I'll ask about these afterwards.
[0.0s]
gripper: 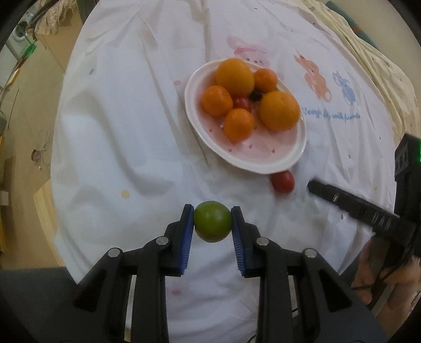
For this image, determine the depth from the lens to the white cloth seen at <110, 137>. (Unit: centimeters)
Roughly 15.7 centimetres from the viewpoint.
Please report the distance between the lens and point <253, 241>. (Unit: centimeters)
It's 8.1 centimetres away.
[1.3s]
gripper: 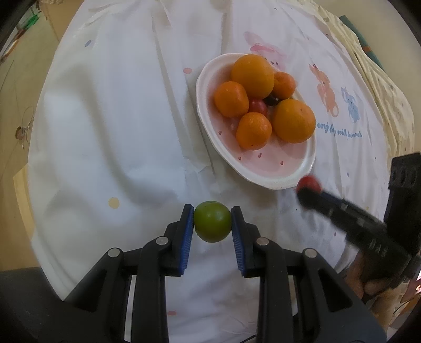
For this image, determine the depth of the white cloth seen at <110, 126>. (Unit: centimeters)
11.9 centimetres or so.
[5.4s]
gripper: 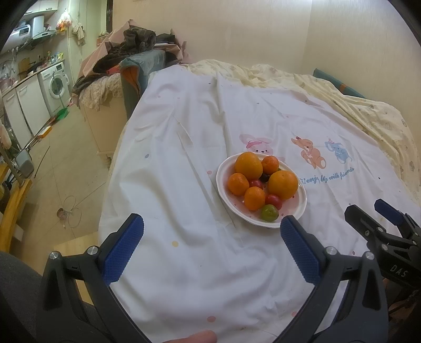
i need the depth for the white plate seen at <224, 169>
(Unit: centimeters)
33.6 centimetres, roughly.
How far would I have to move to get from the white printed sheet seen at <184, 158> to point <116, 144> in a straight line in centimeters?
It's about 68.6 centimetres.
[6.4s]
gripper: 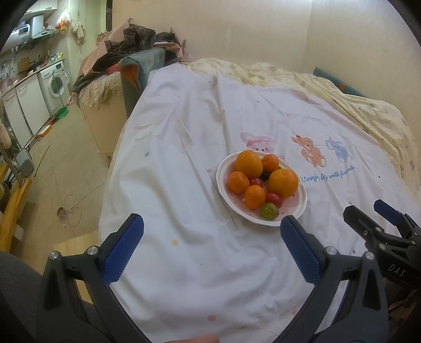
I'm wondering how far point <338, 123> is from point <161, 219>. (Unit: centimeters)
85.6 centimetres or so.
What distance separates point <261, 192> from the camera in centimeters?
Point <261, 192> sits about 27.8 centimetres away.
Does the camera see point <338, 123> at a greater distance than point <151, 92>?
yes
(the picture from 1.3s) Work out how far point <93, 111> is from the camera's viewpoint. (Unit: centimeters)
That's 11.2 centimetres.
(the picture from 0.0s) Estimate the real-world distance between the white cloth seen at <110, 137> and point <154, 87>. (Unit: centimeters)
roughly 9.2 centimetres
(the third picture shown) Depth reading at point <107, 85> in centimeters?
Point <107, 85> sits about 53.8 centimetres away.
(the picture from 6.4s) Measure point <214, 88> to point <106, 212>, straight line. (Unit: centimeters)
Just about 58.7 centimetres.
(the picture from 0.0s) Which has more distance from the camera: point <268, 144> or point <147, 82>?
Point <268, 144>, by depth.
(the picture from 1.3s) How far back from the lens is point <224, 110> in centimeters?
It's about 16.9 centimetres away.
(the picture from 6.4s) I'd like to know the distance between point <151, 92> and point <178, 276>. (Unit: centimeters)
~47.5 centimetres
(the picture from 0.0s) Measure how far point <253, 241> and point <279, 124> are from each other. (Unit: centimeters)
About 18.0 centimetres apart.
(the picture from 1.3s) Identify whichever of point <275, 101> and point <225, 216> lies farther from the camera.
Farther: point <275, 101>
